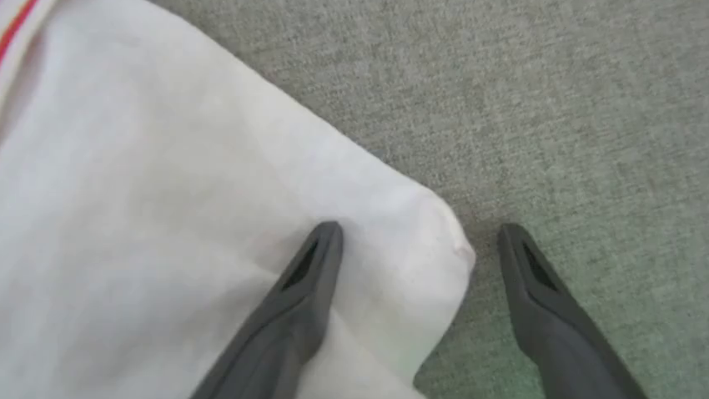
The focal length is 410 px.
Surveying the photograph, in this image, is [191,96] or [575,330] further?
[191,96]

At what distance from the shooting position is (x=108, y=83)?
106 millimetres

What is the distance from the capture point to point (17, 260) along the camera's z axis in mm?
104

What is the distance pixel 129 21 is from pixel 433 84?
0.08 meters

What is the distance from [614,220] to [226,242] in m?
0.10

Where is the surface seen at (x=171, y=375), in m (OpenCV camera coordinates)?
(-0.041, 0.039, 0.100)

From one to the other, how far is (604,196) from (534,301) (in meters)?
0.04

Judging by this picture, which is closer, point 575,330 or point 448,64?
point 575,330

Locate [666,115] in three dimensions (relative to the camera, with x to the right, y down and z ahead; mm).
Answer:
(83, -22, 98)

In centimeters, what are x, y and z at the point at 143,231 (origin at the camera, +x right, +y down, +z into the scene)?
(-4.8, 0.7, 10.3)

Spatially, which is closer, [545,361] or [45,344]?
[545,361]

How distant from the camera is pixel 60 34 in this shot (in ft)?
0.35

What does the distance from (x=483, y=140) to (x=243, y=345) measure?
7.1 cm

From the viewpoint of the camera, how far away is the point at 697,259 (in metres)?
0.09

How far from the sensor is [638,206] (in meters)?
0.10

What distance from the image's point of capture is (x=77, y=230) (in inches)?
4.05

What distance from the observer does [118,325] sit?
0.331 feet

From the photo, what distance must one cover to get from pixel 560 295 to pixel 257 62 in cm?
9.4

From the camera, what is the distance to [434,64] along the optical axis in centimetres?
10.6

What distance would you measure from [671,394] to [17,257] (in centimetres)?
15.9

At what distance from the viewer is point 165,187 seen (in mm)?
104
